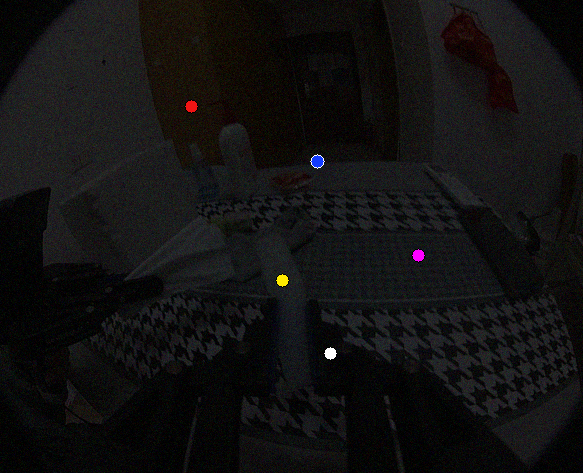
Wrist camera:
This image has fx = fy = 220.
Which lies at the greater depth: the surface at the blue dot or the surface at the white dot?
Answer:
the surface at the blue dot
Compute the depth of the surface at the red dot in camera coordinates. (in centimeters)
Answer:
120.9 cm
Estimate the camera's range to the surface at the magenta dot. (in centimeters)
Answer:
22.9 cm
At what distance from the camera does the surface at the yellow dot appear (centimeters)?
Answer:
13.2 cm
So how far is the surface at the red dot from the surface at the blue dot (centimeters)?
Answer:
193.5 cm
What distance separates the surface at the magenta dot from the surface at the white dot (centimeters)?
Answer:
20.3 cm
